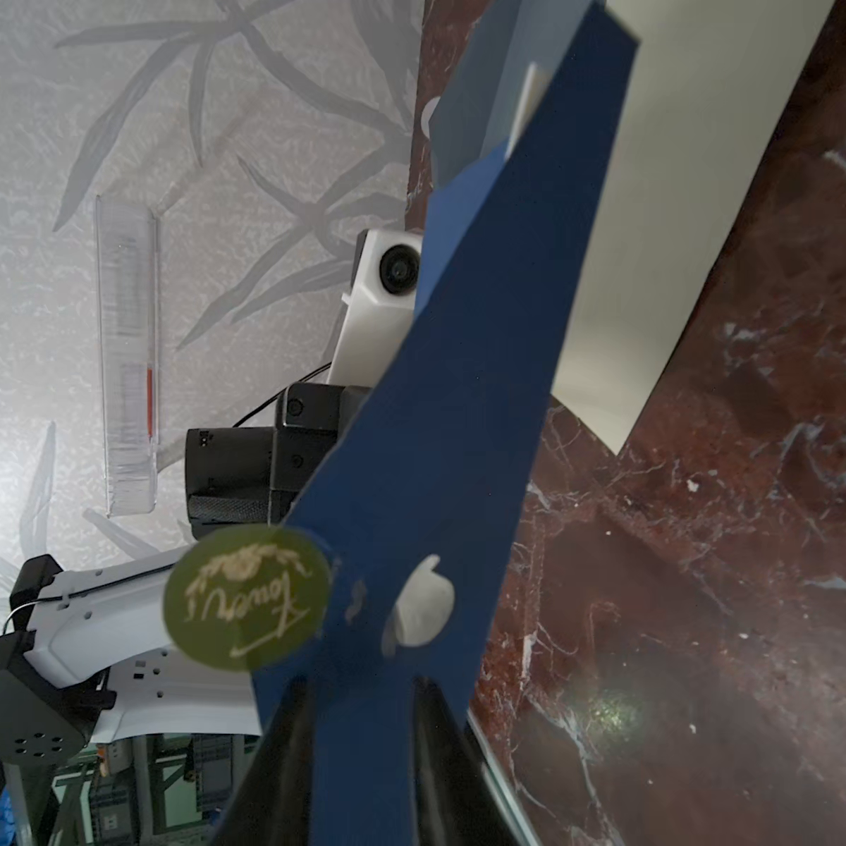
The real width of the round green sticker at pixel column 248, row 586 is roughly 0.029m.
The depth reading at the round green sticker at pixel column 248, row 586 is 0.082m.
